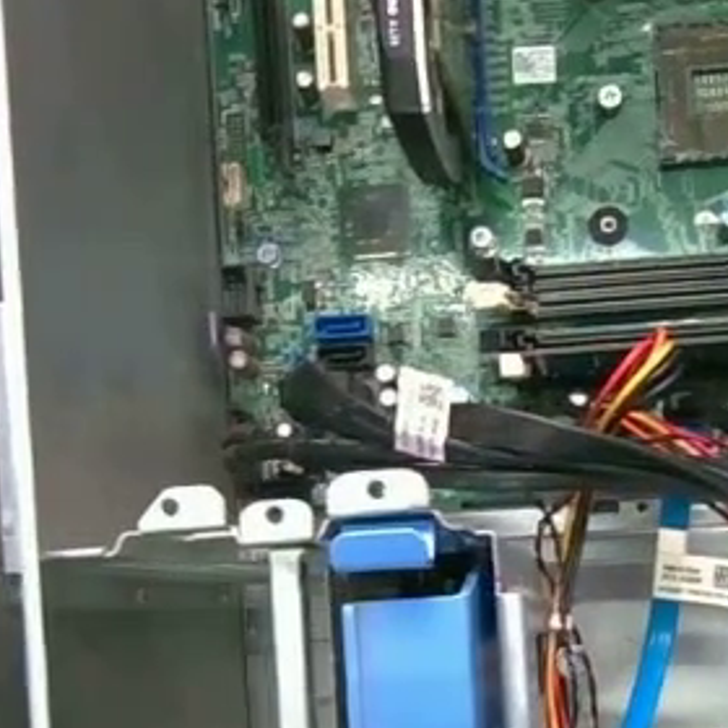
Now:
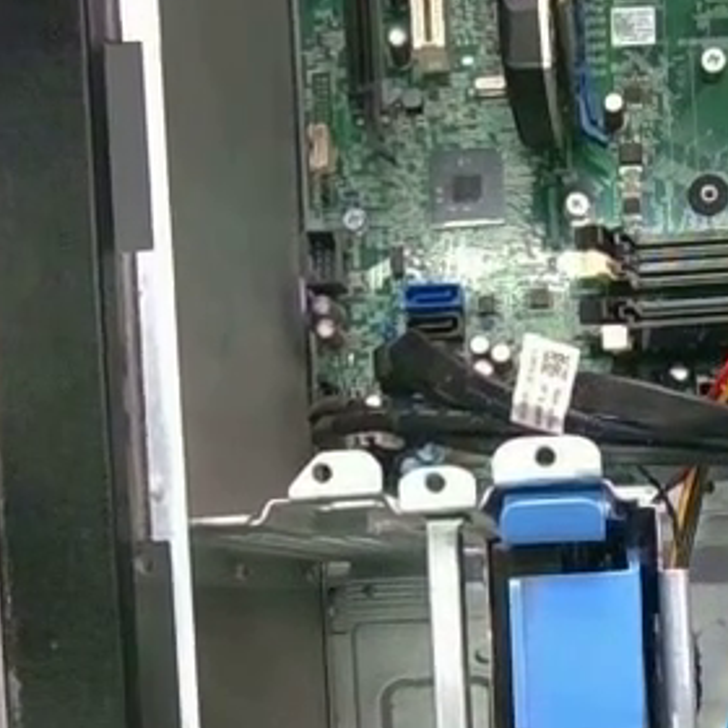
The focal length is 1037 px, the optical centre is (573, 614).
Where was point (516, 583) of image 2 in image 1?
[348, 609]
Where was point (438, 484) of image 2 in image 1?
[277, 516]
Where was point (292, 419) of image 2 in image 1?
[205, 446]
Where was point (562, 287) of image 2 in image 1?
[468, 316]
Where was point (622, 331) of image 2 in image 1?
[518, 359]
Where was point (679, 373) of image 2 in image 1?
[578, 398]
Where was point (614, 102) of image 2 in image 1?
[513, 139]
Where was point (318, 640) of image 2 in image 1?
[237, 661]
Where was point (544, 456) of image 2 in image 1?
[375, 488]
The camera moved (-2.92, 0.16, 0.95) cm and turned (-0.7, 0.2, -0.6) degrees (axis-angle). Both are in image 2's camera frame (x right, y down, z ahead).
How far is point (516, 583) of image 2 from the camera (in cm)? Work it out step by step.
Same point in image 1: (348, 609)
Lens distortion: small
Without the rotation = (348, 609) rotated by (0.7, -0.2, 0.6) degrees = (344, 594)
Disparity in x = 344 − 516 = -172 px
Pixels from centre = 344 − 573 = -229 px
Depth = (focal length × move right − pixels from centre × move ahead) / disparity = (1037 × (-2.92) − (-229) × 0.95) / (-172) = (-3028.04 − (-217.55)) / (-172) = -2810.49 / (-172) = 16.3 cm
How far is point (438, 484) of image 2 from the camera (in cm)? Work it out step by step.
Same point in image 1: (277, 516)
Lens distortion: small
Without the rotation = (277, 516) rotated by (0.7, -0.2, 0.6) degrees = (274, 500)
Disparity in x = 274 − 438 = -164 px
Pixels from centre = 274 − 573 = -299 px
Depth = (focal length × move right − pixels from centre × move ahead) / disparity = (1037 × (-2.92) − (-299) × 0.95) / (-164) = (-3028.04 − (-284.05)) / (-164) = -2743.99 / (-164) = 16.7 cm
